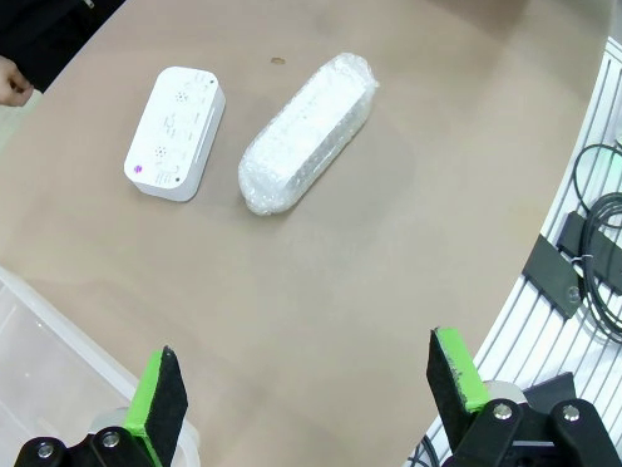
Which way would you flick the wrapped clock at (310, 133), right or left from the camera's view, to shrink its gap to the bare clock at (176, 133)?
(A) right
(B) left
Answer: (B)
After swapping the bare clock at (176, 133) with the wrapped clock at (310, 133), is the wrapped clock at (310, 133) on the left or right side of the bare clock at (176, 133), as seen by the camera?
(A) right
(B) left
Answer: (B)
